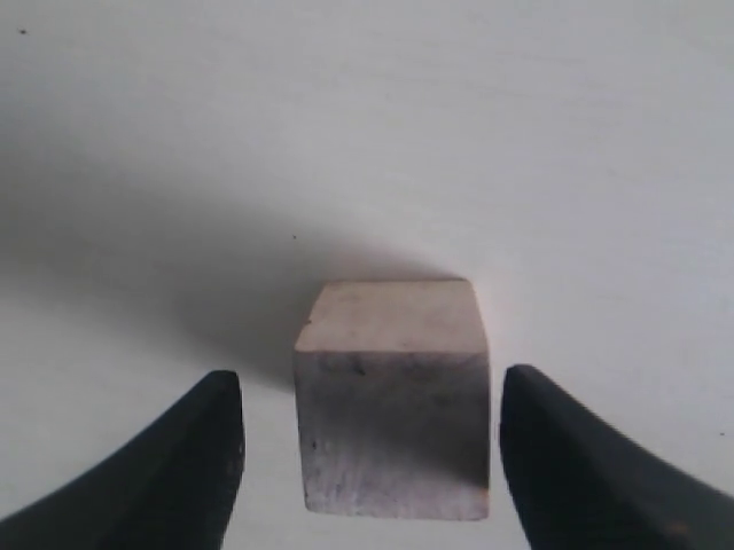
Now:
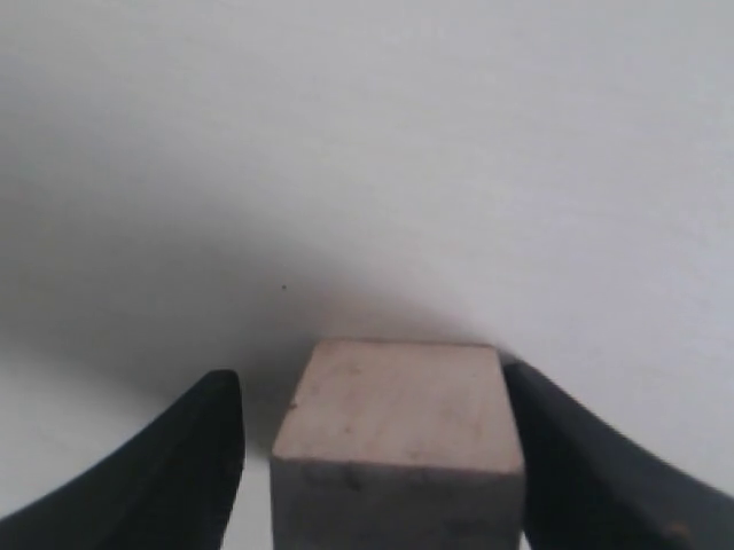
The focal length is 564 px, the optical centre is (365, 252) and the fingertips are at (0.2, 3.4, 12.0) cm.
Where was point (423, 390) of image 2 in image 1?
[412, 308]
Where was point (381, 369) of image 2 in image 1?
[378, 297]
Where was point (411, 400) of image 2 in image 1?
[402, 315]
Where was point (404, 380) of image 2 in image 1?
[396, 304]
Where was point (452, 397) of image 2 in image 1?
[435, 311]
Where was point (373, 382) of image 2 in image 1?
[372, 305]
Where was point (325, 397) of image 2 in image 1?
[333, 315]
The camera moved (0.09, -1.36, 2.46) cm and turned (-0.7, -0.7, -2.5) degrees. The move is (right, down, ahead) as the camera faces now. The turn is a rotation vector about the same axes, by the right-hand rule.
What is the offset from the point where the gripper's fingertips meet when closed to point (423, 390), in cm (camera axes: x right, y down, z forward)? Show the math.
Match in image 1: (412, 308)
Lens distortion: small
Without the rotation = (412, 308) rotated by (0.7, 0.7, 2.5) degrees = (417, 303)
Shift in y = 303 - 390 = -87 px
Pixels from centre = 303 - 252 = 51 px
Depth = (focal length × move down - pixels from centre × move ahead) / shift = (564 × (-1.36) - 51 × 2.46) / (-87) = (-767.04 - 125.46) / (-87) = -892.5 / (-87) = 10.3 cm
Right of the camera = (x - centre x) × depth / focal length = (423 - 365) × 10.3 / 564 = 1.1 cm
Down from the camera = (y - centre y) × depth / focal length = (390 - 252) × 10.3 / 564 = 2.5 cm
Offset = (right, down, depth) - fingertips = (1.1, 2.5, 10.3) - (0.2, 3.4, 12.0) = (0.9, -0.9, -1.7) cm
Would the fingertips close on that exact spot? maybe
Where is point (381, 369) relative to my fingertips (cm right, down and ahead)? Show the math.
Match in image 1: (378, 297)
Lens distortion: small
Without the rotation = (378, 297) rotated by (0.7, 0.7, 2.5) degrees = (383, 291)
Shift in y = 291 - 369 = -78 px
Pixels from centre = 291 - 252 = 39 px
Depth = (focal length × move down - pixels from centre × move ahead) / shift = (564 × (-1.36) - 39 × 2.46) / (-78) = (-767.04 - 95.94) / (-78) = -862.98 / (-78) = 11.1 cm
Right of the camera = (x - centre x) × depth / focal length = (381 - 365) × 11.1 / 564 = 0.3 cm
Down from the camera = (y - centre y) × depth / focal length = (369 - 252) × 11.1 / 564 = 2.3 cm
Offset = (right, down, depth) - fingertips = (0.3, 2.3, 11.1) - (0.2, 3.4, 12.0) = (0.1, -1.1, -0.9) cm
Would the fingertips close on that exact spot? maybe
